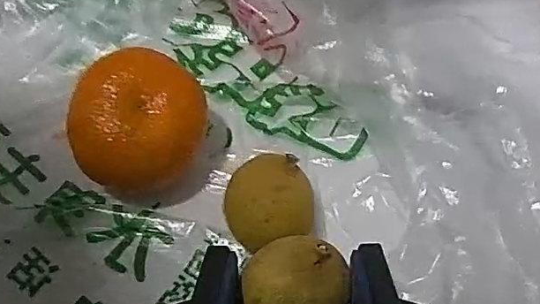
(1) 1.7 centimeters of clearance, enough for the big orange at 135,124? True or false?
Solution: false
(2) Measure the straight-line distance from the yellow-green fruit at 297,279 to the big orange at 135,124. Round it.
Solution: 6 centimeters
(3) Which is further off, the yellow-green fruit at 297,279 or the big orange at 135,124?
Solution: the big orange
